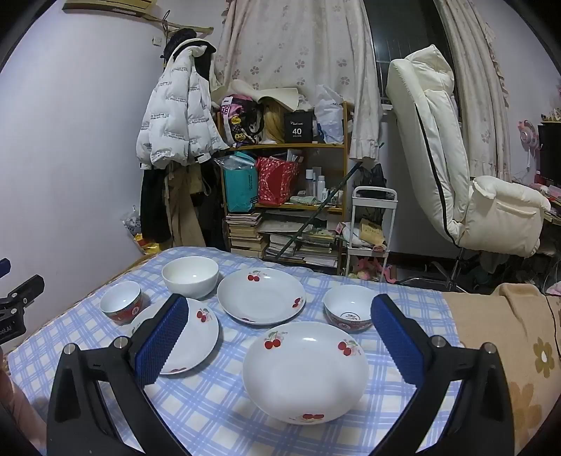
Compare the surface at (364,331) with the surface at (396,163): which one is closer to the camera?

the surface at (364,331)

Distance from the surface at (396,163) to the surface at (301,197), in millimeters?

627mm

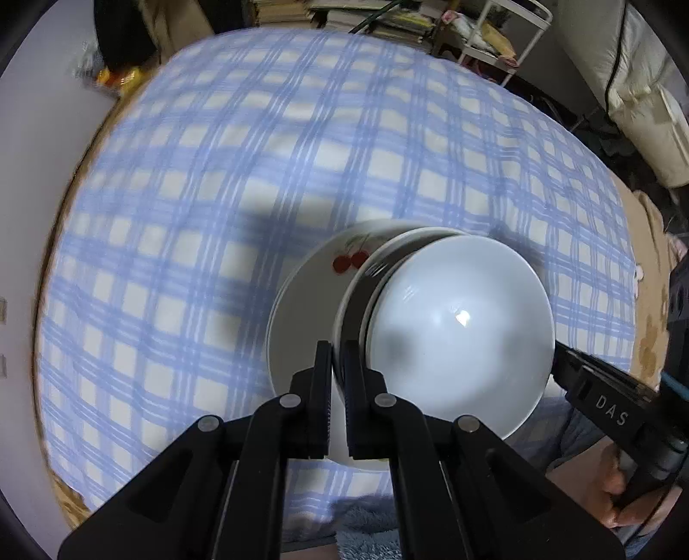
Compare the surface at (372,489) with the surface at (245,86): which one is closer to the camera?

the surface at (372,489)

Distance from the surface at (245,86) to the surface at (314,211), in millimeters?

195mm

